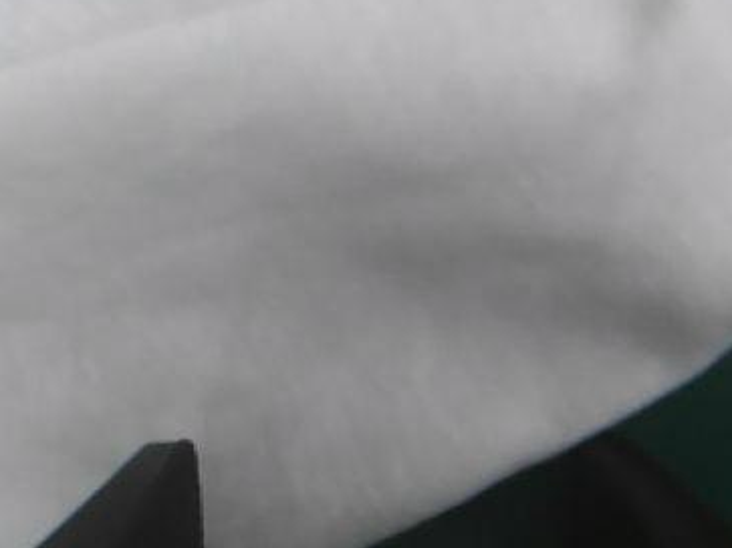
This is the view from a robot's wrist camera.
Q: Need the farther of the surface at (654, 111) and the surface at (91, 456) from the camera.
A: The surface at (91, 456)
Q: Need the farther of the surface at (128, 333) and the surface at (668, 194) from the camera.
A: The surface at (128, 333)
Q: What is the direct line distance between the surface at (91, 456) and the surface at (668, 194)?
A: About 0.083 m
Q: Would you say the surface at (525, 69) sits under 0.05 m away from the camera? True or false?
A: False
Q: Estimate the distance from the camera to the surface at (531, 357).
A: About 0.117 m
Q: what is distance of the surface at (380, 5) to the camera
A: About 0.112 m
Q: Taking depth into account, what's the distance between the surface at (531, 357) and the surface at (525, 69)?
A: About 0.033 m
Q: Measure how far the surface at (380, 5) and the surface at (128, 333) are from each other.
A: About 0.053 m
